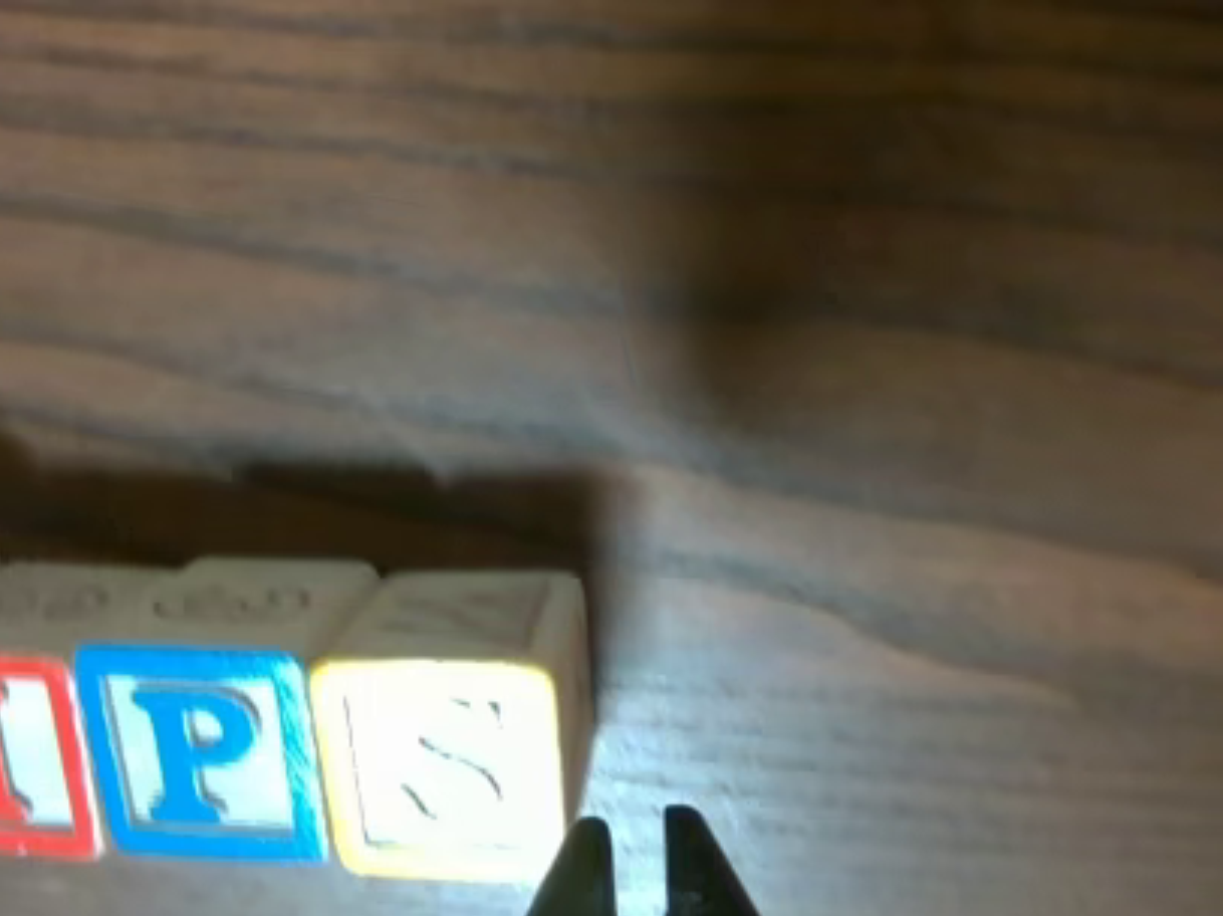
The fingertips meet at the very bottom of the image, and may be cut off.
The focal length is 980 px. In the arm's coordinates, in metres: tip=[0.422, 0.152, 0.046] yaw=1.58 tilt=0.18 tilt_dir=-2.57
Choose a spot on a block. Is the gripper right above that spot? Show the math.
Block: pixel (453, 676)
Going straight down, the gripper lands at: (643, 673)
Error right in the picture ≈ -0.021 m
Error up in the picture ≈ 0.012 m
Picture right, in the arm's axes = (cos(yaw), sin(yaw)) = (cos(1.58), sin(1.58)) = (-0.009, 1.000)
Picture up, in the arm's axes = (-sin(yaw), cos(yaw)) = (-1.000, -0.009)
Move = error right × picture right + error up × picture up = -0.021 × (-0.009, 1.000) + 0.012 × (-1.000, -0.009) = (-0.012, -0.021) m
Goal = tip + move = (0.422, 0.152) + (-0.012, -0.021) = (0.410, 0.131) m
Distance to move = √((-0.012)² + (-0.021)²) = 0.024 m
Lined up (within 0.02 m)? 0.024 ≥ 0.02, so no
